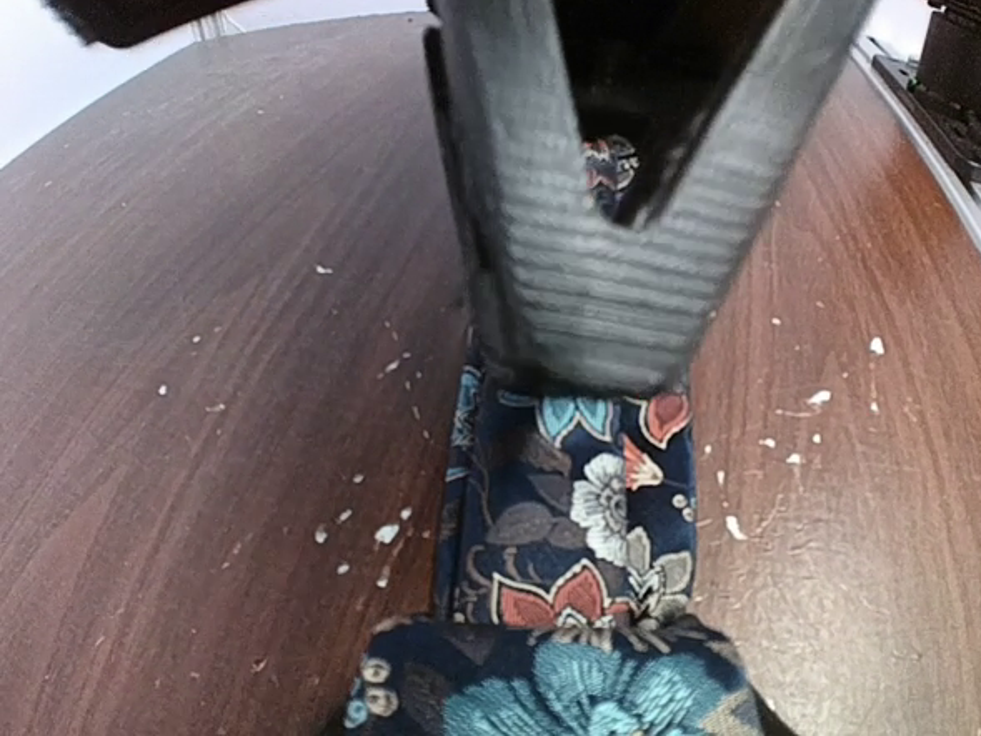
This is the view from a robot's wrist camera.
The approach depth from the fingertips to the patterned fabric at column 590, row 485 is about 1.0 in.
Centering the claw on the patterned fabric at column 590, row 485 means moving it 0.3 in to the right and 0.7 in up.
